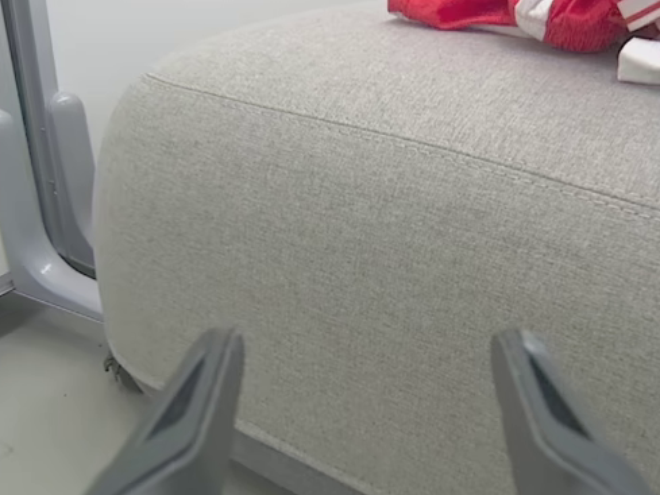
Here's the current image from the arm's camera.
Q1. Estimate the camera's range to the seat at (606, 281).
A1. 281 mm

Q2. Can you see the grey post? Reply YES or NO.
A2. YES

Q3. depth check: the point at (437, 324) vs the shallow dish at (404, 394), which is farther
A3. I can't spot any shallow dish.

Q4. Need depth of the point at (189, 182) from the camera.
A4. 405 mm

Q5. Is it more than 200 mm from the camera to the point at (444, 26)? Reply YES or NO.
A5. YES

